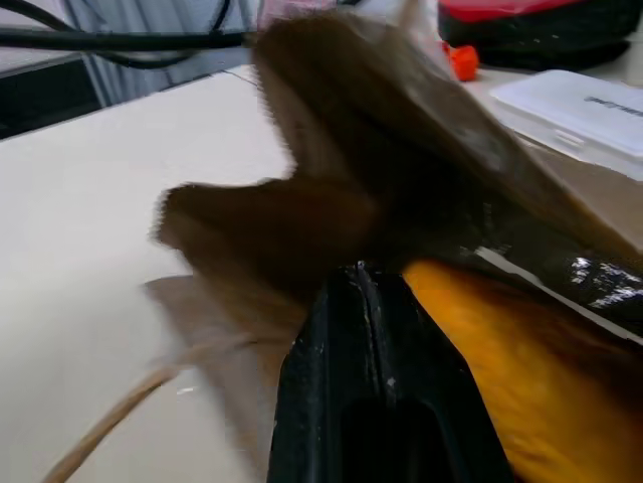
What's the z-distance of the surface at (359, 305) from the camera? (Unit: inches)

2.9in

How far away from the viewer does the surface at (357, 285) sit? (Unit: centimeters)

8.2cm

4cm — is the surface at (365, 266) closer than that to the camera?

nope

